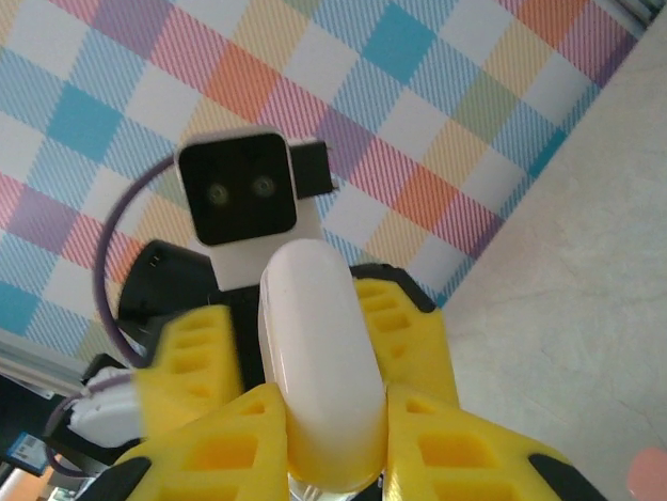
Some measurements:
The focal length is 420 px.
sensor-to-point (19, 71) distance (inches): 23.4
depth of point (315, 236) (inches): 7.2
point (22, 232) depth value (inches): 26.2
deeper object, point (354, 418) vs point (374, 256): point (374, 256)
point (252, 403) observed depth (inches): 3.2
